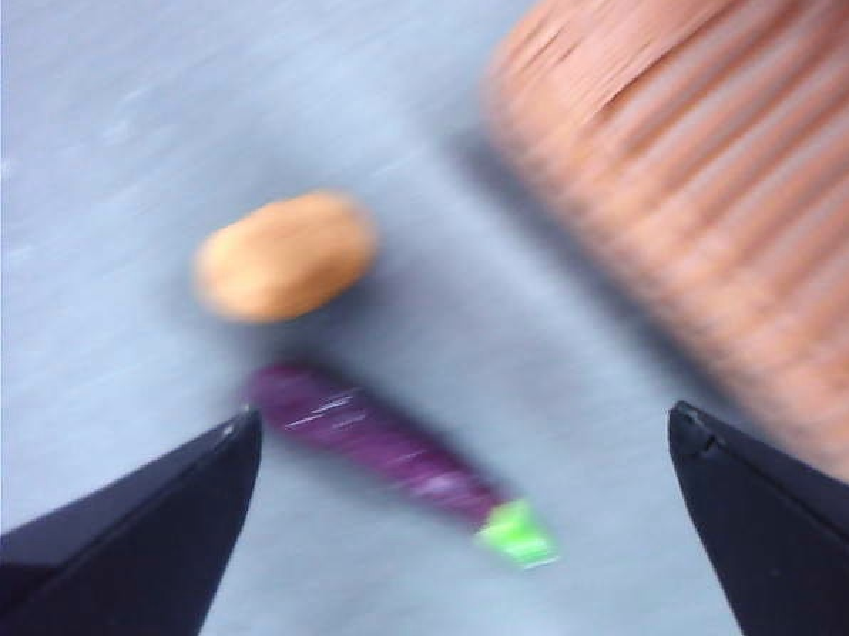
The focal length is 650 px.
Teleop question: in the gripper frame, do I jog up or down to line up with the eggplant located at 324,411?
Down.
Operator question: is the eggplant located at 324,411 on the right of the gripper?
Nope.
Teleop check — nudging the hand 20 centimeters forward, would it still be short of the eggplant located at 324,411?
Nope.
